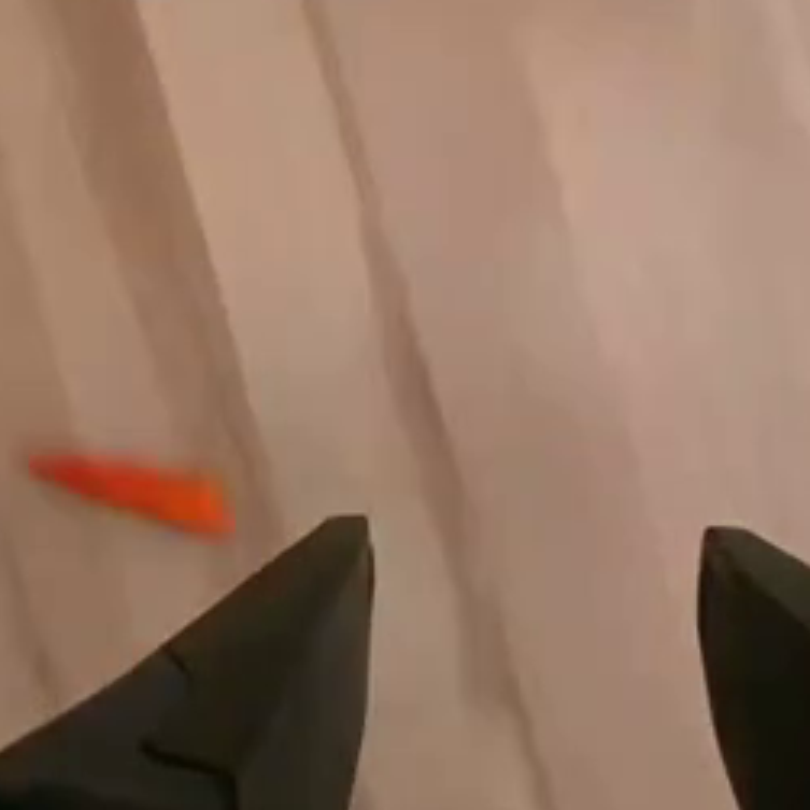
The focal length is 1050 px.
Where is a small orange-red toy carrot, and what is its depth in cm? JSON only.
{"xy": [137, 488], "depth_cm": 26.8}
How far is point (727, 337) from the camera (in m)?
0.276
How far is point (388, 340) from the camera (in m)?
0.275
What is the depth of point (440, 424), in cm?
27.5
